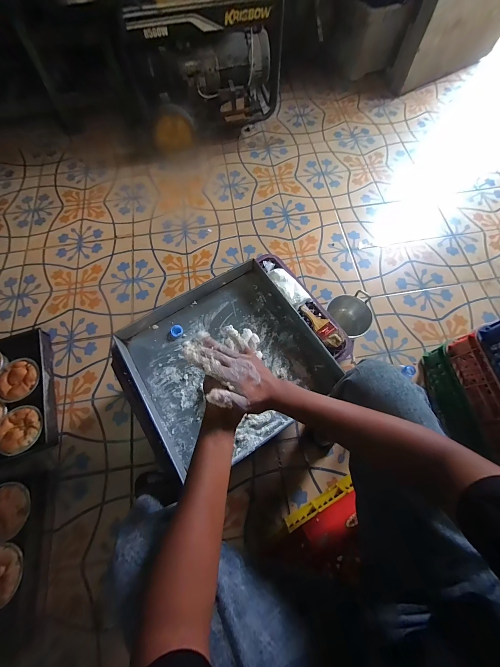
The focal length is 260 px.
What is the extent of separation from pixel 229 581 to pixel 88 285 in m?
1.164

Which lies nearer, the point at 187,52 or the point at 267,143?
the point at 187,52

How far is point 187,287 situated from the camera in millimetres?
1121

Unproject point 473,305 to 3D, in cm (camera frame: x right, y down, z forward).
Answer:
(95.3, -12.1, 109.5)

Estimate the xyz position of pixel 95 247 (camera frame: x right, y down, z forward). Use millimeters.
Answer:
(-723, -403, 1198)

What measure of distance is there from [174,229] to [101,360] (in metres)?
0.686

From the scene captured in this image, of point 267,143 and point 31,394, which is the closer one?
point 31,394

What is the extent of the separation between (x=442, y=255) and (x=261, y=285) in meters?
0.963

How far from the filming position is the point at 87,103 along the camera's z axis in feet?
4.531

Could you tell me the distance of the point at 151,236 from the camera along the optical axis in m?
1.228

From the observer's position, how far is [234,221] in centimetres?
126.0

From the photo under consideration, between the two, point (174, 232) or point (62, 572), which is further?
point (174, 232)

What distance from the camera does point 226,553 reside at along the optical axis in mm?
402

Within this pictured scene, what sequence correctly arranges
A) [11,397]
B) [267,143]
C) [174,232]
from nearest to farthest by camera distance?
[11,397] → [174,232] → [267,143]

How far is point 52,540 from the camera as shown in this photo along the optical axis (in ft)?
2.635

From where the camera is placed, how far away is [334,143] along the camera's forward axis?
149.3 centimetres

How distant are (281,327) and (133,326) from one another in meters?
0.426

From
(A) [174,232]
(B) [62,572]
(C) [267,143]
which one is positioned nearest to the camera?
(B) [62,572]

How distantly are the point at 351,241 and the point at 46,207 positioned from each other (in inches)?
59.95

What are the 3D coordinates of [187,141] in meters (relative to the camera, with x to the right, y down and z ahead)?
(-0.341, -1.051, 1.407)

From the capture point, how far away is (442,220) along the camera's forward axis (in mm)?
1274

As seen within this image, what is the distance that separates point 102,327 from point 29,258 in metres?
0.528

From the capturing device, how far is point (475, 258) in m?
1.193
